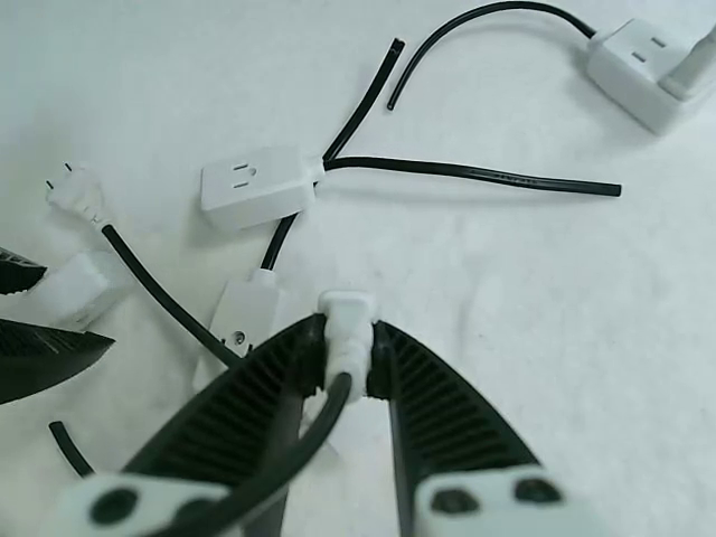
I need to know: is the surface at <546, 30> nearer the camera than the outlet socket seen at <254, 185> is? Yes or no? No.
Please report the distance between the lens and the surface at <486, 25>. 26.3 cm.
In terms of depth, which comes first from the camera: the surface at <556, 398> or the surface at <575, 171>? The surface at <556, 398>.
Tell me how far into the scene the surface at <616, 263> sits, measured from the camera. 21.1 cm.
camera to the surface at <132, 301> distance pls 24.1 cm.
What's the range from the camera to the surface at <671, 324>? 20.0 cm.
